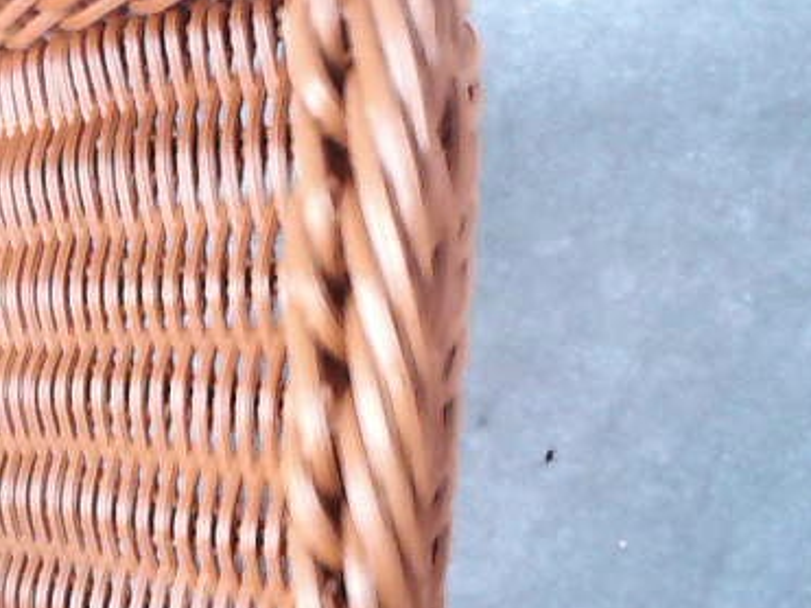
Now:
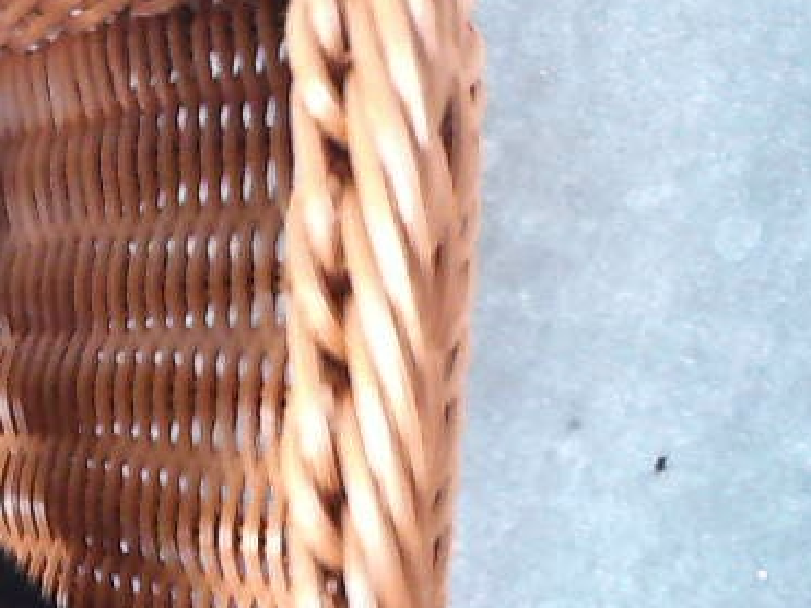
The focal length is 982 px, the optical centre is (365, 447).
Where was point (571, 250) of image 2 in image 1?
[488, 283]
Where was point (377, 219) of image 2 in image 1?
moved
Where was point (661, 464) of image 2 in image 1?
[549, 456]
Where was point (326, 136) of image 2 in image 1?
moved
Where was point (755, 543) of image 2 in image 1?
[619, 519]
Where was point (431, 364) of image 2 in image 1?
moved
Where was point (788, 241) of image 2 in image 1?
[655, 289]
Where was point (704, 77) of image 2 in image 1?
[599, 160]
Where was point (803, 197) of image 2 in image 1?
[668, 257]
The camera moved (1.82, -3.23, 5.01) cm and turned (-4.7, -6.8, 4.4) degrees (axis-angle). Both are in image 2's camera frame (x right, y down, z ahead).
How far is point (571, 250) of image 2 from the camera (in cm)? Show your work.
In image 1: (488, 283)
Lens distortion: small
With the camera's turn undone = (488, 283) rotated by (4.7, 6.8, -4.4) degrees = (595, 180)
Disparity in y = 180 - 250 = -70 px
Pixels from centre = 180 - 447 = -267 px
Depth = (focal length * move down - pixels from centre * move ahead) / disparity = (982 * (-3.23) - (-267) * 5.01) / (-70) = (-3171.86 - (-1337.67)) / (-70) = -1834.19 / (-70) = 26.2 cm
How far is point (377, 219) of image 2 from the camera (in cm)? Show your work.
In image 1: it moved, so can't triangulate
Estimated depth: about 9.2 cm
